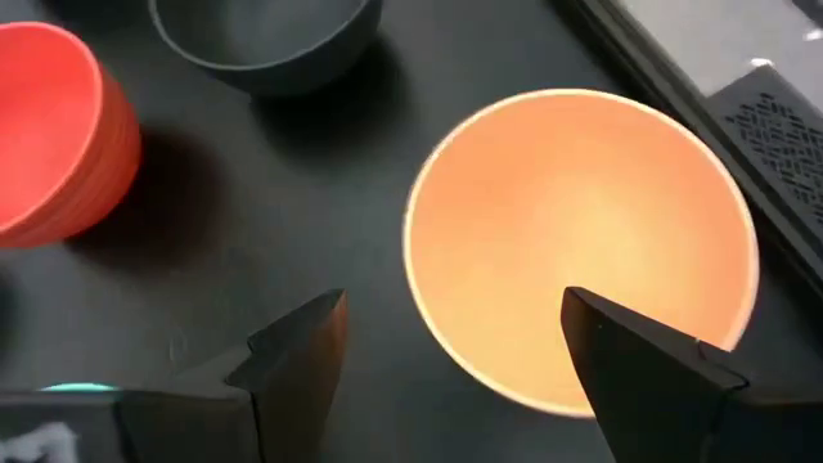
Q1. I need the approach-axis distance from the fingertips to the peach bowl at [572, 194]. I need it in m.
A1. approximately 0.143 m

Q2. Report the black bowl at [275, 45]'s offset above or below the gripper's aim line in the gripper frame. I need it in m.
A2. up: 0.080 m

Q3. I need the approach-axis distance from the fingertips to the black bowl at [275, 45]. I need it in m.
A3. approximately 0.260 m

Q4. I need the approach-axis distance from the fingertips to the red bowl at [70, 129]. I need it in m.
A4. approximately 0.214 m

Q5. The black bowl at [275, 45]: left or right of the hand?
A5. left

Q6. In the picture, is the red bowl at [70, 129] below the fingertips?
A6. no

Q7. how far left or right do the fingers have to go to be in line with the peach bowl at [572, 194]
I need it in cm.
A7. right: 8.4 cm

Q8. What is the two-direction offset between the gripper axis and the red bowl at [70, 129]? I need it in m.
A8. left: 0.261 m and up: 0.022 m

